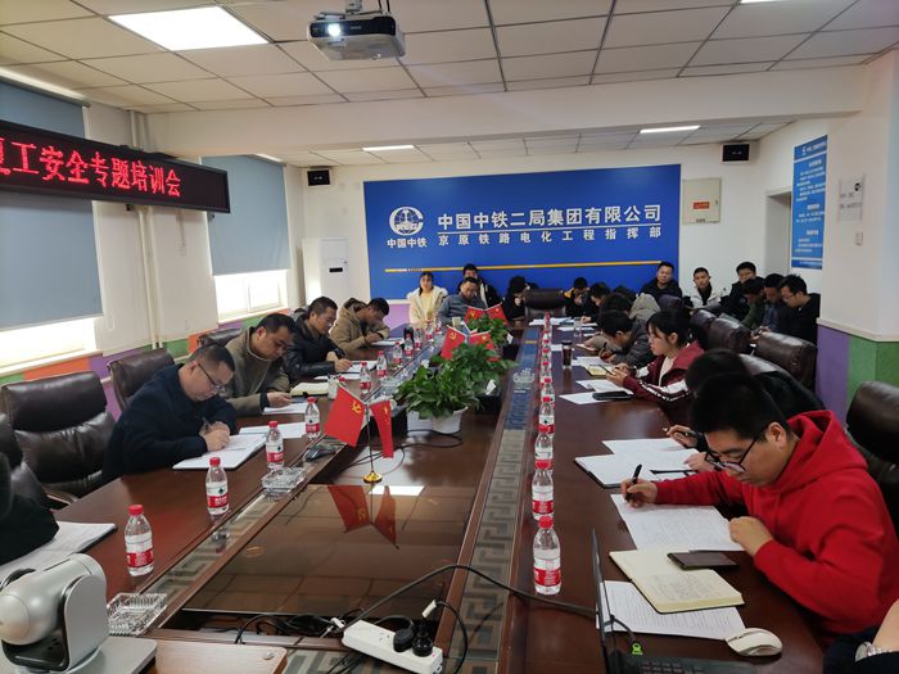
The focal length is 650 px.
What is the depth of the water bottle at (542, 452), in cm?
247.0
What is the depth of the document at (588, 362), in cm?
473.9
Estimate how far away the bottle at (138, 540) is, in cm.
177.6
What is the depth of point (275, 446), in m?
2.636
